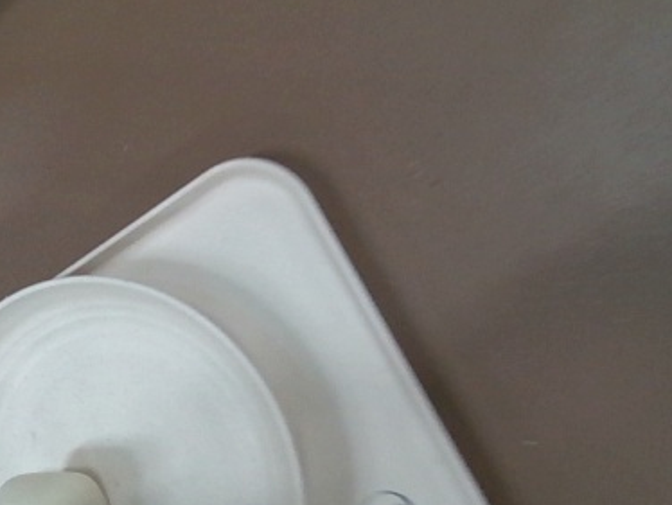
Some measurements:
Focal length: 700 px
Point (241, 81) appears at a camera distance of 0.31 m.
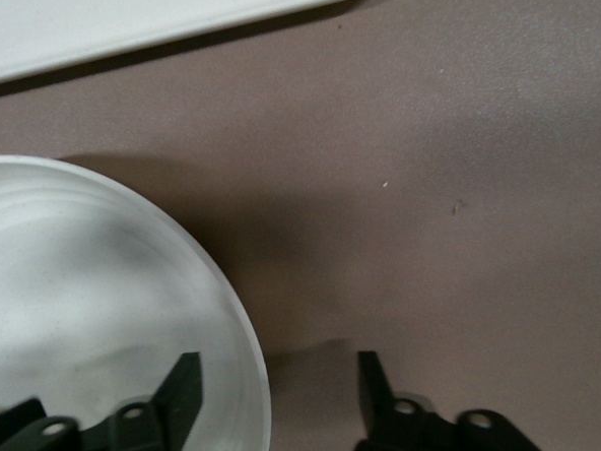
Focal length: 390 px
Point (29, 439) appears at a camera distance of 0.10 m.
